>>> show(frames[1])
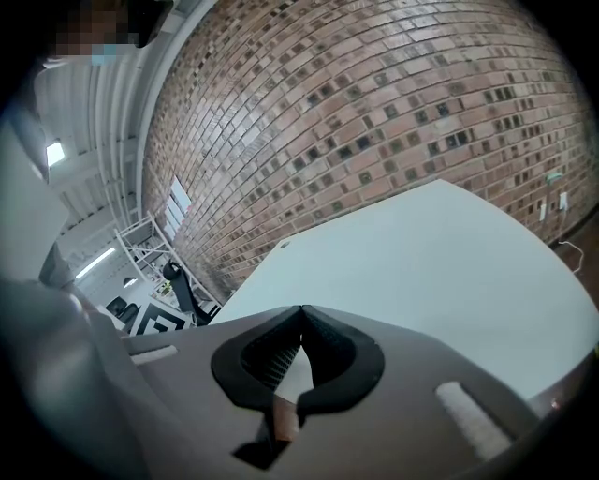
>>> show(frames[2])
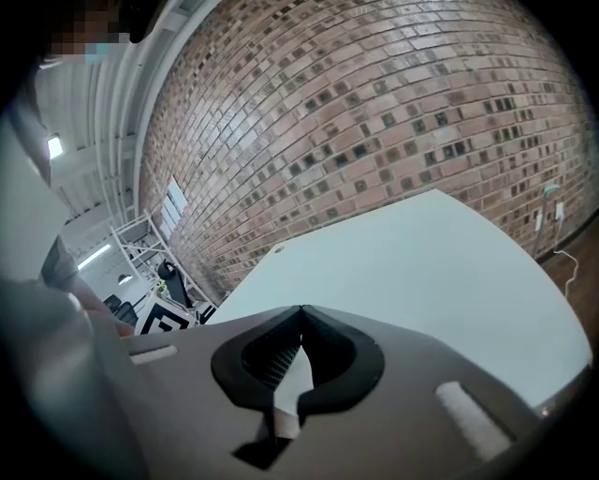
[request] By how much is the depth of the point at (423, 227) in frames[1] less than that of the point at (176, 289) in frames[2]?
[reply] 72.4cm.
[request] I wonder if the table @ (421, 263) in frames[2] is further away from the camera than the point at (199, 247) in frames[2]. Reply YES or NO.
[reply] NO.
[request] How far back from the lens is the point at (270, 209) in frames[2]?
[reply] 70.8cm.
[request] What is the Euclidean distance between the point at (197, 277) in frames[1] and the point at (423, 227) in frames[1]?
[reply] 253.6cm.
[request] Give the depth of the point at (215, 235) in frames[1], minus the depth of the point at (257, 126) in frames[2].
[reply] 53.8cm.
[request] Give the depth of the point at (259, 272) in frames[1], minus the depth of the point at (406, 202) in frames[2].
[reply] 13.2cm.
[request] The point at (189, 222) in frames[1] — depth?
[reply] 113.9cm.
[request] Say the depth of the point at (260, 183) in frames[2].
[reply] 65.2cm.
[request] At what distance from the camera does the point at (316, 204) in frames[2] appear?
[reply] 60.8cm.
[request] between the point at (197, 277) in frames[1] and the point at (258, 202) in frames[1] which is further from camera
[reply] The point at (197, 277) in frames[1].
